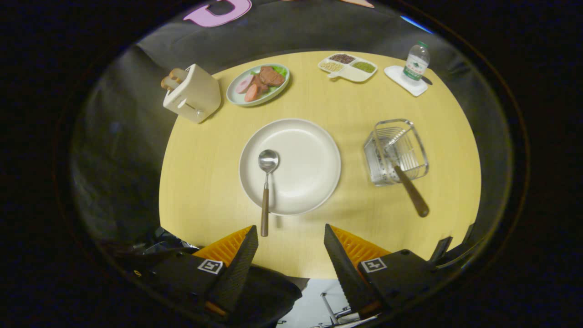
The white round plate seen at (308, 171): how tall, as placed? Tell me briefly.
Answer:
I'd say 1.9 cm.
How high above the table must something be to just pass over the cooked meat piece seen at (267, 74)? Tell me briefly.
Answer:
It reaches 3.9 cm.
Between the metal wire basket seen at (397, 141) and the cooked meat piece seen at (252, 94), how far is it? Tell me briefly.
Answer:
~37.6 cm
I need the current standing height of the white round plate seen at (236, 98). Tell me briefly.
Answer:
It stands 3.0 cm high.
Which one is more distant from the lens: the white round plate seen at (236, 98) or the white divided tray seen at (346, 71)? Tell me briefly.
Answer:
The white round plate, I'd say.
